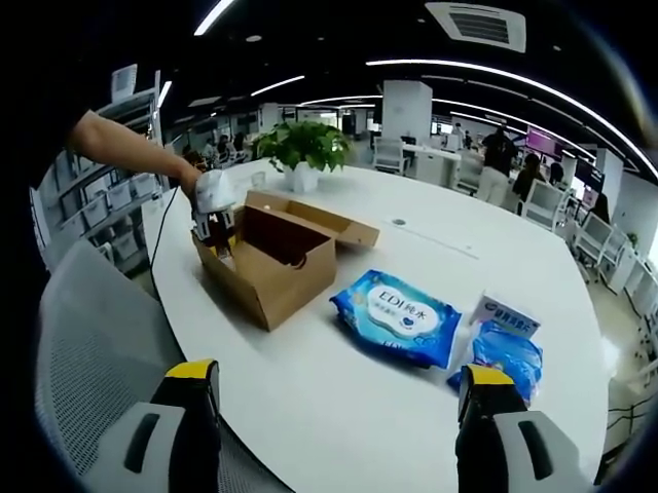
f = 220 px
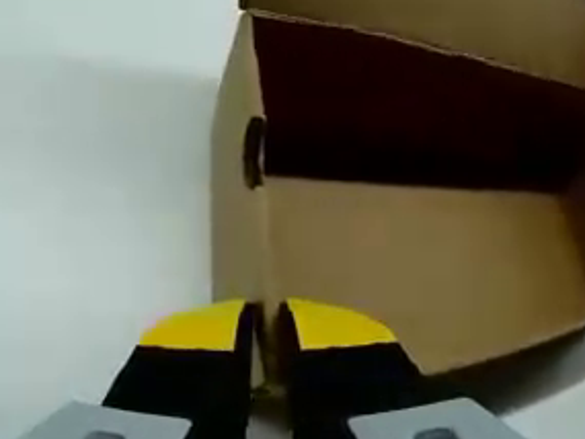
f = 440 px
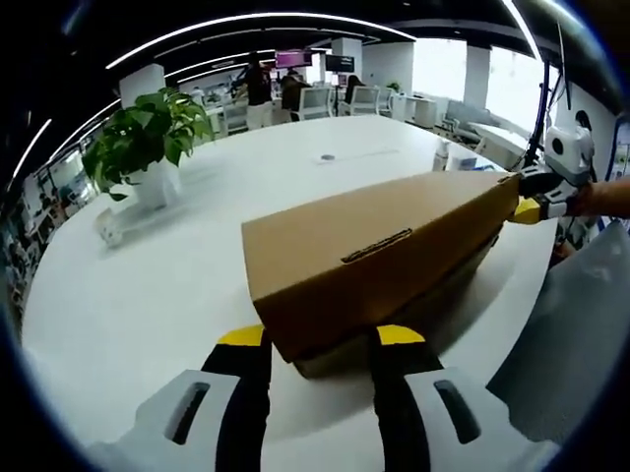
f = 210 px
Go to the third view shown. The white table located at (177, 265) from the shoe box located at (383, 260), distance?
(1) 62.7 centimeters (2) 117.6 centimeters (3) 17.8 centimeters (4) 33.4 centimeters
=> (4) 33.4 centimeters
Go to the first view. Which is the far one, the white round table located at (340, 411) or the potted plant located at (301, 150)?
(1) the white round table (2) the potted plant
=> (2) the potted plant
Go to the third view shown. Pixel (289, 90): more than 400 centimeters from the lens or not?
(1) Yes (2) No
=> (2) No
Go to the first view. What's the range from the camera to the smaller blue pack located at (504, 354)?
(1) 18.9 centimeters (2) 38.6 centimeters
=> (1) 18.9 centimeters
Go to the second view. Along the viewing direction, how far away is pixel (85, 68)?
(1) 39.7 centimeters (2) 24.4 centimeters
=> (2) 24.4 centimeters
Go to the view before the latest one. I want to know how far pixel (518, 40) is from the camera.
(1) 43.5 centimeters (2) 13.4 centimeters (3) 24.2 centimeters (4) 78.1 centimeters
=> (3) 24.2 centimeters
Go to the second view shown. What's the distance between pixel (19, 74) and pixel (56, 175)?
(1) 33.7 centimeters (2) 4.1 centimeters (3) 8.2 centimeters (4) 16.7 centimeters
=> (3) 8.2 centimeters
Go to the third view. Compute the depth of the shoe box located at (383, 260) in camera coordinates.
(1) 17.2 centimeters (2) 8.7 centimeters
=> (2) 8.7 centimeters
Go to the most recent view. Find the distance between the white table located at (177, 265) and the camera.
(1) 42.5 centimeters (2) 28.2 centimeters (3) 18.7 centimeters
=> (2) 28.2 centimeters
